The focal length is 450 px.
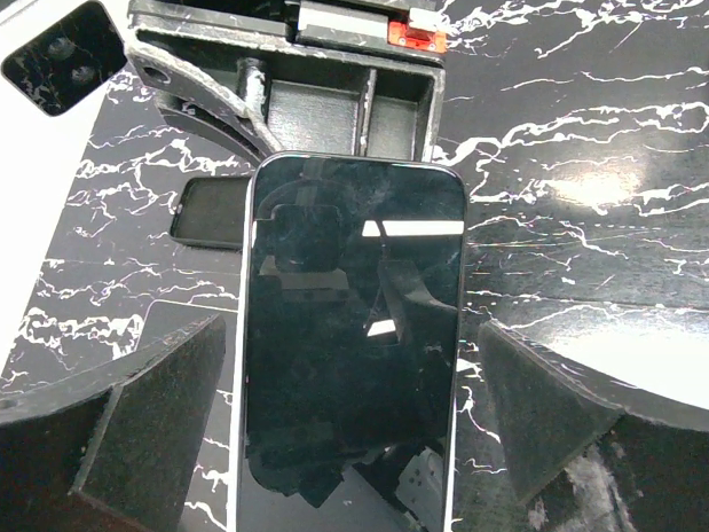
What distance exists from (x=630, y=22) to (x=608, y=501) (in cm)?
39.6

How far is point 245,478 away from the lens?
0.14 metres

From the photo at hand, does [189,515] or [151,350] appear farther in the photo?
[189,515]

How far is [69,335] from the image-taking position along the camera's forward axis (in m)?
0.50

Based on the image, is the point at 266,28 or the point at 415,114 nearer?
the point at 266,28

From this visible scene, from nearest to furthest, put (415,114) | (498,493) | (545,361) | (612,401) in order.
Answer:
(612,401) → (545,361) → (415,114) → (498,493)

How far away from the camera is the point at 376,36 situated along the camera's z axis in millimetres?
143

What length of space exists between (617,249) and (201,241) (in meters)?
0.36

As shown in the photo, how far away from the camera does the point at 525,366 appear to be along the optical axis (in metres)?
0.11

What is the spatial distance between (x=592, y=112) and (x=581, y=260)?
0.387 ft

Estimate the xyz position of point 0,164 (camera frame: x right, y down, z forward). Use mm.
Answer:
(-424, -121, 532)

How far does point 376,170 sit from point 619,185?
0.25m

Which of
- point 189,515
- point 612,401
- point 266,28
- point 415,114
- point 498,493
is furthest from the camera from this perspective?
point 189,515

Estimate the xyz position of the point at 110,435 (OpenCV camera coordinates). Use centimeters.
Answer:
(-4.5, 3.1, 8.1)

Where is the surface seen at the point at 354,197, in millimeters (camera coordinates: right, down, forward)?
(0, -21, 140)

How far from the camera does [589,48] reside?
353 mm

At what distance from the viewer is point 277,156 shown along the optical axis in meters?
0.14

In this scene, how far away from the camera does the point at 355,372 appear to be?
0.14 m

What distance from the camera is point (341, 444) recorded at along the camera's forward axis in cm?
14.1

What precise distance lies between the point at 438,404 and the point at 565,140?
0.893 ft

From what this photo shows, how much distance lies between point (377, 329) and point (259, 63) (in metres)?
0.09

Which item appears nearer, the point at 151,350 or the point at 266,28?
the point at 151,350

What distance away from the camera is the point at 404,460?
5.63 inches
